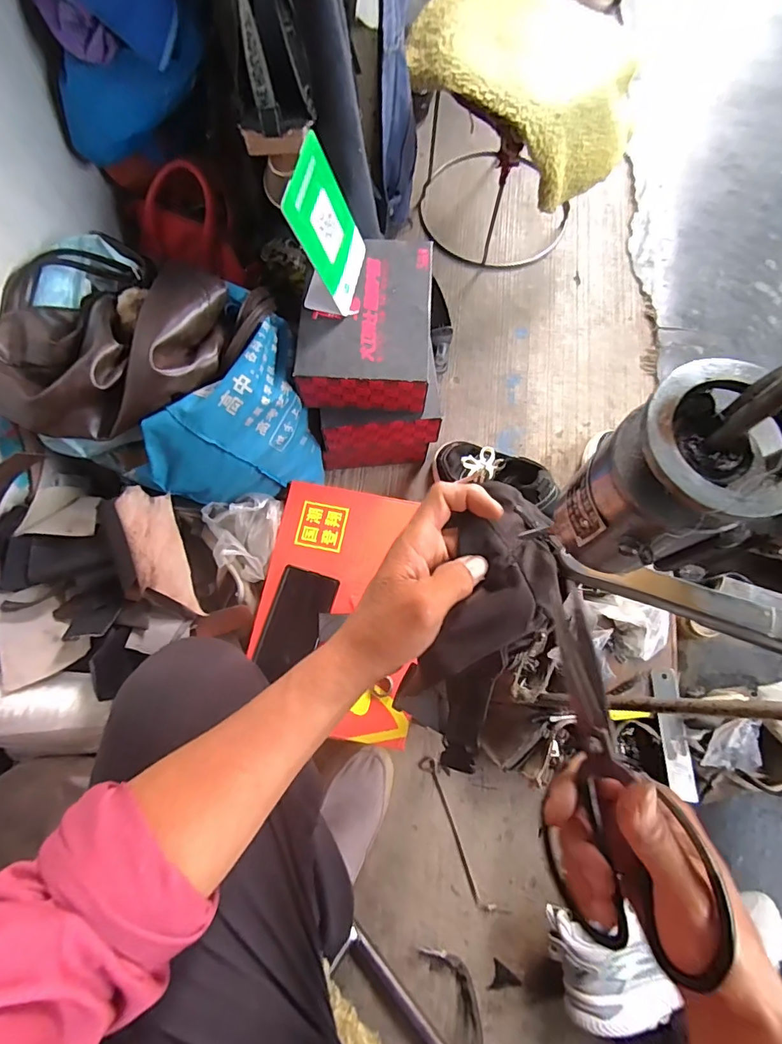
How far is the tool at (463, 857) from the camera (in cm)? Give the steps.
Opposite edges: (423, 755), (489, 913)
Real size parallel to the image plane: about 24.1 cm
Size in the image = sqrt((489 - 423)^2 + (913 - 755)^2) = 171 px
Focal length: about 490 px
Distance from the camera = focal length * real size / size in the image = 490 * 24.1 / 171 = 69.1 cm
